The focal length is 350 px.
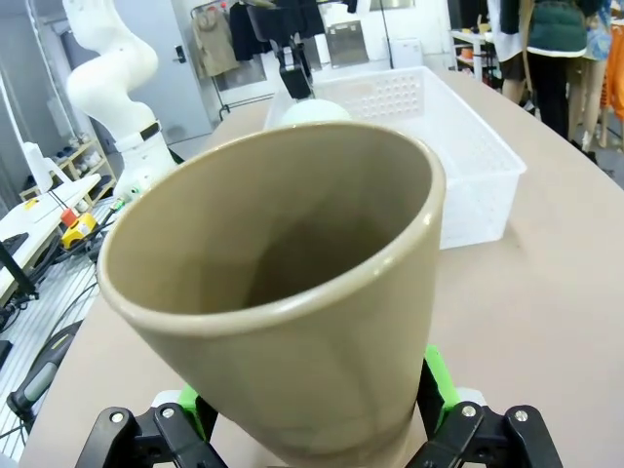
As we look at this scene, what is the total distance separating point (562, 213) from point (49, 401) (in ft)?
1.649

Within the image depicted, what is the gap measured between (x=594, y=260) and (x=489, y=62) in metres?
2.632

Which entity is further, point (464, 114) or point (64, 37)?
point (64, 37)

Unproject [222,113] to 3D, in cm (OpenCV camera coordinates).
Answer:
(-105.3, -153.6, 379.1)

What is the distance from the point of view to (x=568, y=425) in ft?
0.471

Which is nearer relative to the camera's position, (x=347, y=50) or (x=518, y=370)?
(x=518, y=370)

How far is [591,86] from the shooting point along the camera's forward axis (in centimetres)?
136.6

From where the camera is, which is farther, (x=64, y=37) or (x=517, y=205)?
(x=64, y=37)

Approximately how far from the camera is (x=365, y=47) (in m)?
3.340

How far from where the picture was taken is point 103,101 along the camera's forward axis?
0.587 metres

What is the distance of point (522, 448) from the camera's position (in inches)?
2.73

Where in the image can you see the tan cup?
[283, 292]

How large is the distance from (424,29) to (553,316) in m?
3.922

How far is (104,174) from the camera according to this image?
306.2cm

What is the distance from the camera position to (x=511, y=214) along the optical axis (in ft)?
0.972

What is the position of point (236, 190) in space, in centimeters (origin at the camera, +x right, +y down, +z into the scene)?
(-2.6, -1.9, 11.4)

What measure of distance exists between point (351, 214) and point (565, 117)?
1941 mm

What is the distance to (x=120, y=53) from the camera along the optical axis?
0.594 meters
